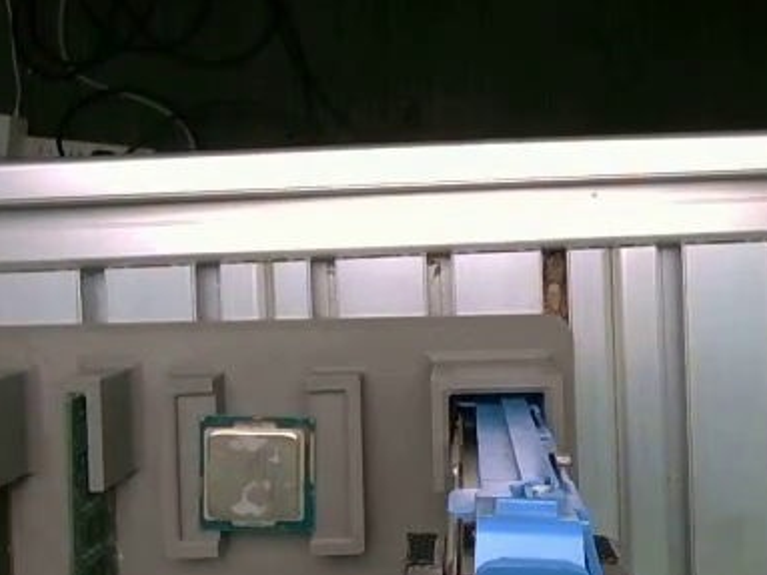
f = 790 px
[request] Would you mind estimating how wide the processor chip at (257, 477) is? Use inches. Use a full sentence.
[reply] Edge to edge, the processor chip at (257, 477) spans 1.3 inches.
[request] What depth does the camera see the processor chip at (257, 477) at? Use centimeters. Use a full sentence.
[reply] The distance between the lens and the processor chip at (257, 477) is 25.2 centimeters.
